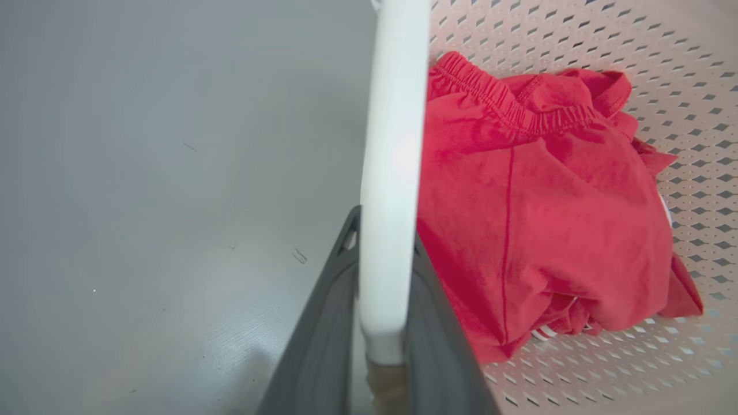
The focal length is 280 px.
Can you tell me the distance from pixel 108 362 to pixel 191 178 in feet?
0.437

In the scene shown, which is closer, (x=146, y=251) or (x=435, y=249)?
(x=435, y=249)

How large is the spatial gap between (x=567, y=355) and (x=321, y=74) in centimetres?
24.0

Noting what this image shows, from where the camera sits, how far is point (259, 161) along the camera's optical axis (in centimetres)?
19.2

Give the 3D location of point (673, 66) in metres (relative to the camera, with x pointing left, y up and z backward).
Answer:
(-0.195, 0.084, -0.166)

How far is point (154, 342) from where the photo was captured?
181 mm

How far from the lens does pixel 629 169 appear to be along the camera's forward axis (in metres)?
0.124

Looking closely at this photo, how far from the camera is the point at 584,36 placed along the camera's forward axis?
0.153 metres

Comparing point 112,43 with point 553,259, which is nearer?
point 553,259

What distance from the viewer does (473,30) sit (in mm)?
151

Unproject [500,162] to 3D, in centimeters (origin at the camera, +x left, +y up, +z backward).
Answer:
(-6.2, 1.7, -13.0)

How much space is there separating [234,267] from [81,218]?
3.90 inches

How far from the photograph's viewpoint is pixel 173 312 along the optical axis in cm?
18.3

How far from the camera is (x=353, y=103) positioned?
0.665 ft

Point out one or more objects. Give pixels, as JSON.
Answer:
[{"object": "handle", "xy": [392, 144]}]

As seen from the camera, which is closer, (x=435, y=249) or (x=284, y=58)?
(x=435, y=249)

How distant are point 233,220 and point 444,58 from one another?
0.166 m

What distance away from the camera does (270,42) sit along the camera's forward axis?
19.2 cm
